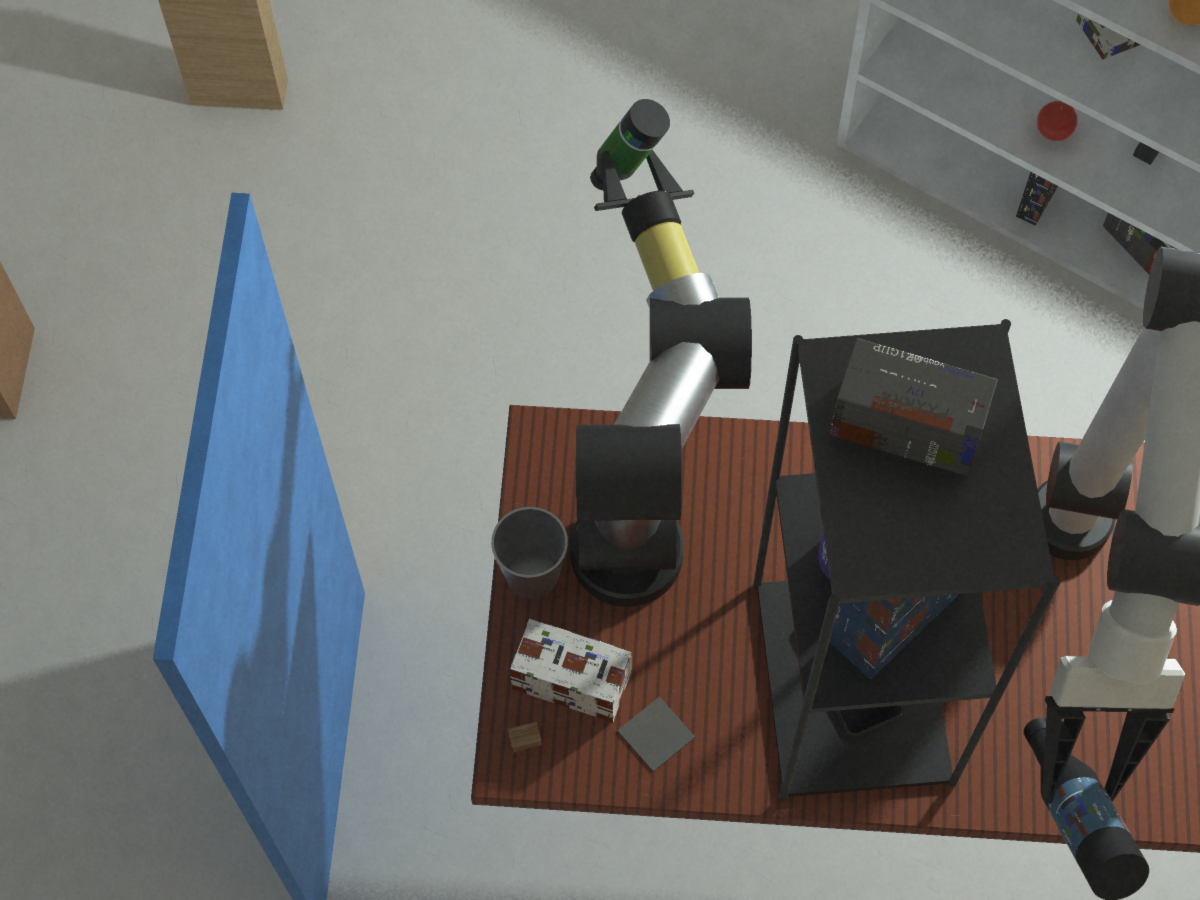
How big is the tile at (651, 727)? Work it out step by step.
Actual span ≈ 6.2 cm
Endpoints: (639, 713), (673, 754)
Span in the image = √((673 − 639)² + (754 − 713)²) = 53 px
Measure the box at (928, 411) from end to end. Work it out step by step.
Actual span ≈ 13.0 cm
Endpoints: (841, 385), (982, 427)
Span in the image = √((982 − 841)² + (427 − 385)²) = 147 px
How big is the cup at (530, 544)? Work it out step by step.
Actual span ≈ 10.3 cm
Endpoints: (513, 510), (552, 588)
Span in the image = √((552 − 513)² + (588 − 510)²) = 87 px
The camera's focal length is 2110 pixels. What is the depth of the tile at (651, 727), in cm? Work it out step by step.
Distance = focal length × actual span / span in the image = 2110 × 6.2 / 53 = 246.8 cm
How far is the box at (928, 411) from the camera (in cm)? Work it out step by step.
Distance = focal length × actual span / span in the image = 2110 × 13.0 / 147 = 186.6 cm
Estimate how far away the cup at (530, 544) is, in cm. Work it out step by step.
Distance = focal length × actual span / span in the image = 2110 × 10.3 / 87 = 249.8 cm
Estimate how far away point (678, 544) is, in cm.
254.8
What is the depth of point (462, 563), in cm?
335.5
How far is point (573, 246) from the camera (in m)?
3.60
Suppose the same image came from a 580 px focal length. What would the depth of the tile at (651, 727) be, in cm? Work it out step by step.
Distance = focal length × actual span / span in the image = 580 × 6.2 / 53 = 67.8 cm
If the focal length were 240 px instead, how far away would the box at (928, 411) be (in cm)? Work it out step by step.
Distance = focal length × actual span / span in the image = 240 × 13.0 / 147 = 21.2 cm
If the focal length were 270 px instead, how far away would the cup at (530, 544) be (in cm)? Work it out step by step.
Distance = focal length × actual span / span in the image = 270 × 10.3 / 87 = 32.0 cm
